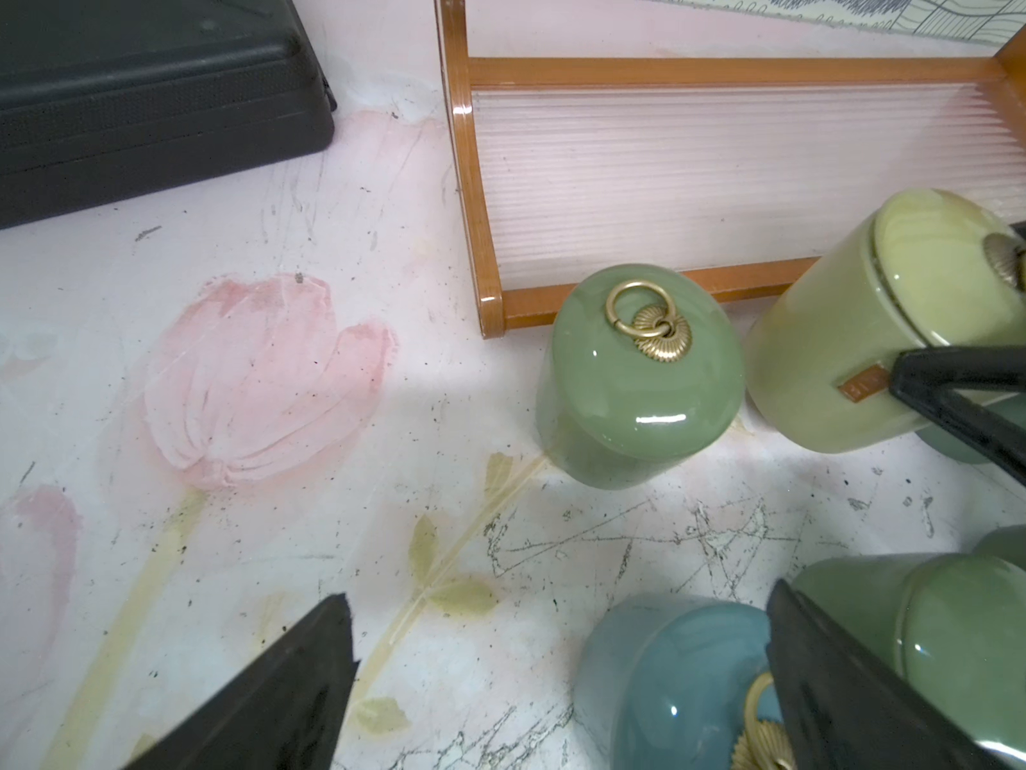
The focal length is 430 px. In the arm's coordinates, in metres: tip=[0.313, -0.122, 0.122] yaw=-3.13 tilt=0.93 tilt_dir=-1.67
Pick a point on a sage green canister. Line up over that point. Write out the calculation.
Sage green canister: pixel (643, 373)
Going straight down, the gripper lands at: (528, 609)
Offset right in the picture ≈ 0.030 m
Offset up in the picture ≈ 0.068 m
Picture right, in the arm's axes = (cos(yaw), sin(yaw)) = (cos(-3.13), sin(-3.13)) = (-1.000, -0.012)
Picture up, in the arm's axes = (-sin(yaw), cos(yaw)) = (0.012, -1.000)
Move = offset right * picture right + offset up * picture up = 0.030 * (-1.000, -0.012) + 0.068 * (0.012, -1.000) = (-0.029, -0.068) m
New position = tip + move = (0.313, -0.122) + (-0.029, -0.068) = (0.284, -0.190) m
Distance to move = sqrt((-0.029)^2 + (-0.068)^2) = 0.074 m
Lined up already (within 0.02 m)? 0.074 >= 0.02, so no
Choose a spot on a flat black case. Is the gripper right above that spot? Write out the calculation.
Flat black case: pixel (124, 113)
Going straight down, the gripper lands at: (528, 609)
Offset right in the picture ≈ -0.199 m
Offset up in the picture ≈ 0.196 m
Picture right, in the arm's axes = (cos(yaw), sin(yaw)) = (cos(-3.13), sin(-3.13)) = (-1.000, -0.012)
Picture up, in the arm's axes = (-sin(yaw), cos(yaw)) = (0.012, -1.000)
Move = offset right * picture right + offset up * picture up = -0.199 * (-1.000, -0.012) + 0.196 * (0.012, -1.000) = (0.201, -0.194) m
New position = tip + move = (0.313, -0.122) + (0.201, -0.194) = (0.514, -0.316) m
Distance to move = sqrt(0.201^2 + (-0.194)^2) = 0.279 m
Lined up (within 0.02 m)? 0.279 >= 0.02, so no
